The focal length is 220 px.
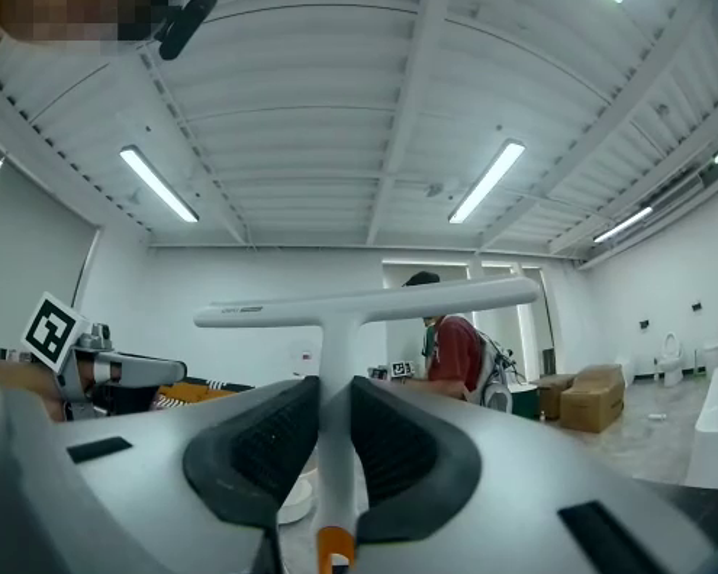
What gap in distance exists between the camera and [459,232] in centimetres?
333.3

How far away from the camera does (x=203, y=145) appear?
1522mm

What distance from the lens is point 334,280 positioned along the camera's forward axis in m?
3.25

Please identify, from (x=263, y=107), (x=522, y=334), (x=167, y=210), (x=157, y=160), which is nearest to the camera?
(x=263, y=107)

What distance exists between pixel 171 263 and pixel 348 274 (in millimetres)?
3047

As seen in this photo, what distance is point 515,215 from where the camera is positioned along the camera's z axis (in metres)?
2.60

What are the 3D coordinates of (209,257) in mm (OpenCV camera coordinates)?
(-2433, -460, 3065)

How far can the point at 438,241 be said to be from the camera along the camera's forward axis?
341.0 cm

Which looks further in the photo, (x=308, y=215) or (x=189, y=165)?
(x=308, y=215)

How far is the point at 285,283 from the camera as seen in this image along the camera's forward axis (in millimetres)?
3130

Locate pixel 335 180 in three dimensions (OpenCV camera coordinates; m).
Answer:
(-0.236, -1.158, 2.198)

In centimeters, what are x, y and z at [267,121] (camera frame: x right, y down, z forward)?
(-73.1, -137.5, 141.8)

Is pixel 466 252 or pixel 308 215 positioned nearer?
pixel 308 215

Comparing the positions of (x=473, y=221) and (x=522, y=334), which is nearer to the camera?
(x=473, y=221)

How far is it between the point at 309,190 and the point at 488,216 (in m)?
2.51

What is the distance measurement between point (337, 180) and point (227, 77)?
1435 mm

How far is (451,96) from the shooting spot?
1.28m

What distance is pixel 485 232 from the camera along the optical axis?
3260mm

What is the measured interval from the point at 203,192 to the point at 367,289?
2529 mm

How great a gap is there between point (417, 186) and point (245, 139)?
73.01 inches

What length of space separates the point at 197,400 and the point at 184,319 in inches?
50.34

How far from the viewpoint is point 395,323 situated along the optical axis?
324.6 cm

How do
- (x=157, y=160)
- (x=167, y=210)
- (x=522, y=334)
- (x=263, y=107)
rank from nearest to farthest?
(x=263, y=107) < (x=157, y=160) < (x=167, y=210) < (x=522, y=334)
